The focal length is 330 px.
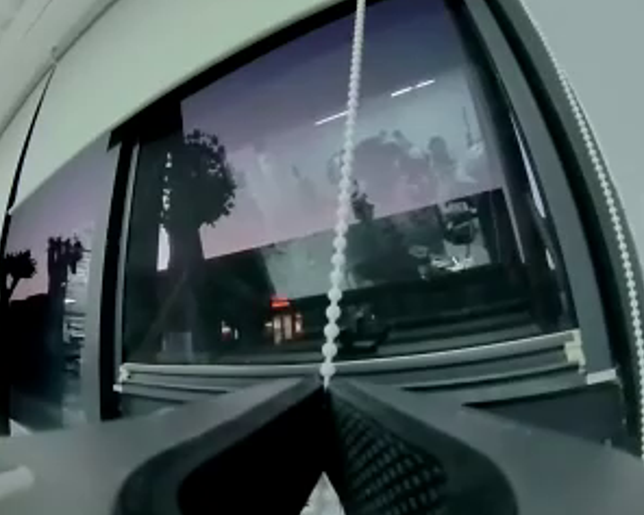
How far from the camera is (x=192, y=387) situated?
522 millimetres

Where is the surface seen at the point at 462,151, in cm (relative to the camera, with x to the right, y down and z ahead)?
(19.4, -14.4, 41.5)

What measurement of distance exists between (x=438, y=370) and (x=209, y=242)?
0.439 m

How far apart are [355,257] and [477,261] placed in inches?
6.45

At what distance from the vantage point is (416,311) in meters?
0.410

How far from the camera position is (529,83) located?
353 millimetres

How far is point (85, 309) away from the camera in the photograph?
656 mm

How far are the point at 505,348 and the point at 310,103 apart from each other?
0.495 meters

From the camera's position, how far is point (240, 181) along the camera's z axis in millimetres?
588

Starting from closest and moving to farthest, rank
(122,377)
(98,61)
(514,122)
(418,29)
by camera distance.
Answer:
1. (514,122)
2. (418,29)
3. (122,377)
4. (98,61)

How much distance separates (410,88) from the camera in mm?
466

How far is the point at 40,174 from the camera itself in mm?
920

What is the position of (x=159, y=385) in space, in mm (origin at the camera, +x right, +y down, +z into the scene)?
(-295, 239, 558)

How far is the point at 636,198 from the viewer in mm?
251

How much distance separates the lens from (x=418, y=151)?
0.445m

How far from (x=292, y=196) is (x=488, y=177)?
300mm

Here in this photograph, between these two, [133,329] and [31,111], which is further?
[31,111]

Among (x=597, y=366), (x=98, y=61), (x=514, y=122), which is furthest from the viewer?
(x=98, y=61)

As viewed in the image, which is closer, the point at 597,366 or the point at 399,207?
the point at 597,366

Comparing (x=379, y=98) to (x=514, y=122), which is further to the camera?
(x=379, y=98)

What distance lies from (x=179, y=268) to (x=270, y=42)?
52.2cm

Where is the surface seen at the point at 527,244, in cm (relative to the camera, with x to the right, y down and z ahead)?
(24.7, -1.2, 35.7)

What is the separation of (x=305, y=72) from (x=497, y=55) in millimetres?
351
